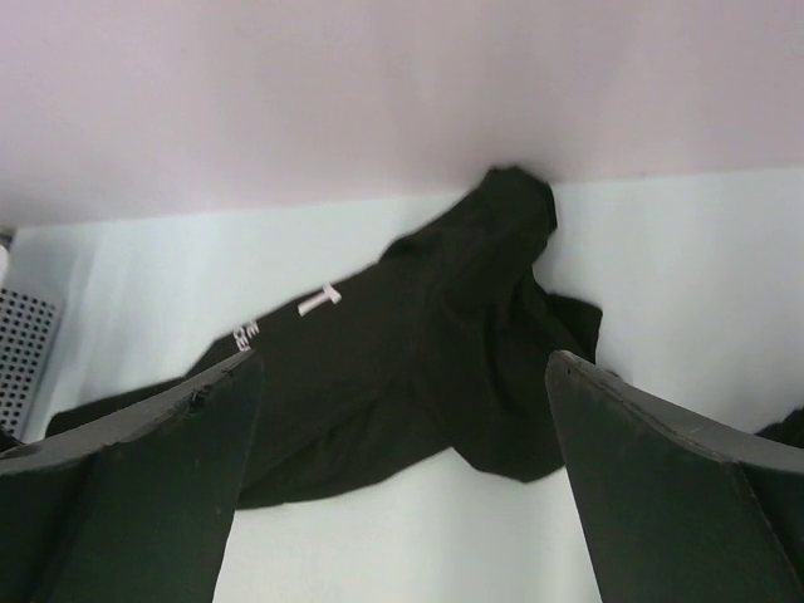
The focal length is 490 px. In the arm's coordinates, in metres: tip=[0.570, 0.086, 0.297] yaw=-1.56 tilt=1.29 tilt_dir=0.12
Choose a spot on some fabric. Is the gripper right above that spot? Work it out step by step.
Fabric: at (415, 358)
Where the gripper would land: (531, 444)
Gap right in the image ~ -0.087 m
Gap up in the image ~ 0.073 m
Image right, in the arm's axes = (cos(yaw), sin(yaw)) = (cos(-1.56), sin(-1.56)) = (0.011, -1.000)
Image up, in the arm's axes = (-sin(yaw), cos(yaw)) = (1.000, 0.011)
Move = gap right * image right + gap up * image up = -0.087 * (0.011, -1.000) + 0.073 * (1.000, 0.011) = (0.072, 0.088) m
Goal = tip + move = (0.570, 0.086) + (0.072, 0.088) = (0.642, 0.174) m
Length of the move = sqrt(0.072**2 + 0.088**2) = 0.114 m
Lined up (within 0.02 m)? 0.114 >= 0.02, so no
